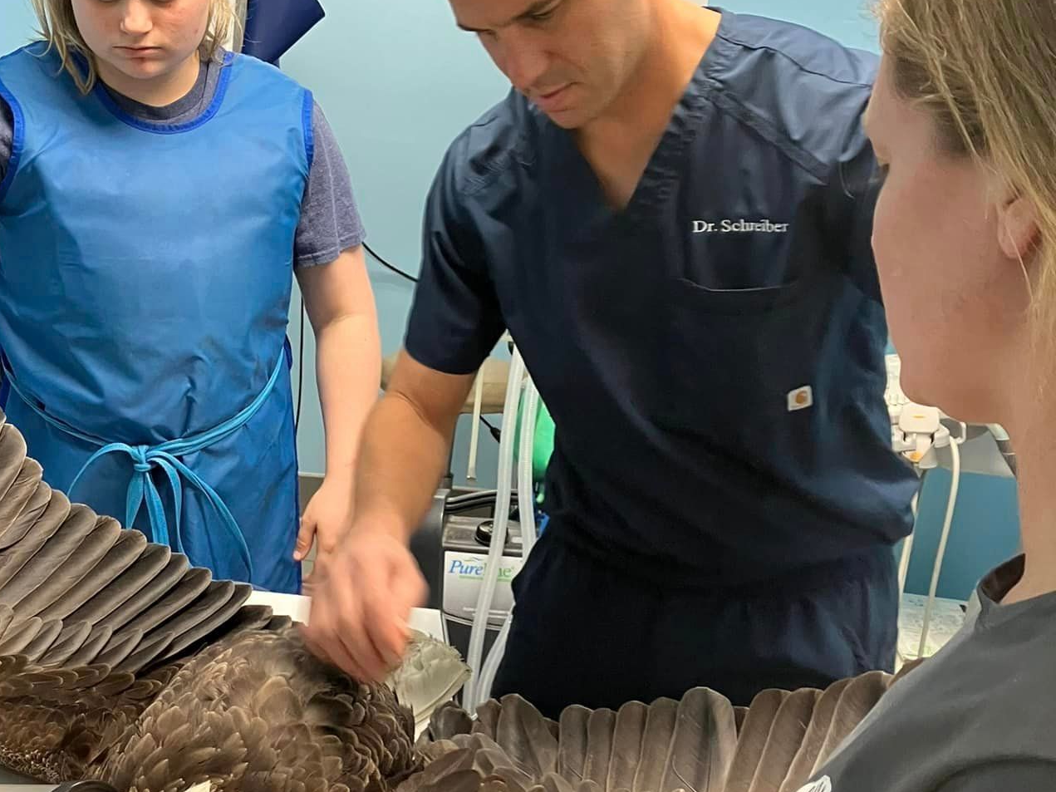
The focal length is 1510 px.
For my lab report, what is the width of the navy blue scrub top in m? Answer in JSON.
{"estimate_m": 0.55}
what depth is the navy scrub pants at
[m] Answer in JSON.
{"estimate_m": 1.58}
How far does the navy blue scrub top lie from the point of view of this shot in m? Answer in JSON.
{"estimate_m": 1.45}
